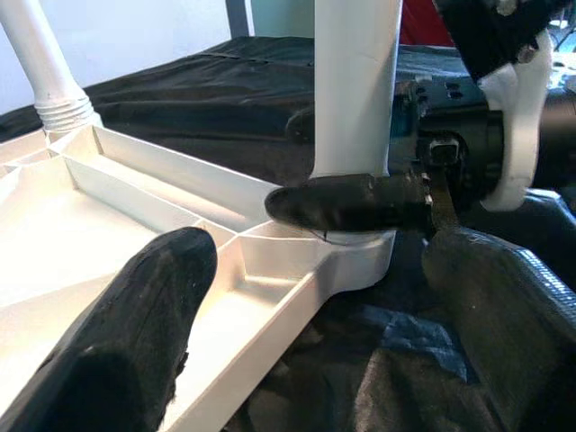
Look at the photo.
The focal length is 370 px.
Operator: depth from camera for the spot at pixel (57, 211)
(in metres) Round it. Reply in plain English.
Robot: Along the camera's viewing axis, the spot at pixel (57, 211) is 0.27 metres out.
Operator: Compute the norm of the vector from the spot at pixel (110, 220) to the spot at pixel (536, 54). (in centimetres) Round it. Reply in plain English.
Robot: Taking depth into account, the spot at pixel (110, 220) and the spot at pixel (536, 54) are 26 centimetres apart.
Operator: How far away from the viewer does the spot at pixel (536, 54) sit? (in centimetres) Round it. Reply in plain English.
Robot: The spot at pixel (536, 54) sits 13 centimetres from the camera.
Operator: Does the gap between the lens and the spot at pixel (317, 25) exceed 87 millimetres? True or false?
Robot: true
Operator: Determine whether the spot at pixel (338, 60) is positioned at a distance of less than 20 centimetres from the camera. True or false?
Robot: true
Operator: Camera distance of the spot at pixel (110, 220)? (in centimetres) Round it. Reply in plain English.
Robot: Looking through the camera, the spot at pixel (110, 220) is about 26 centimetres away.
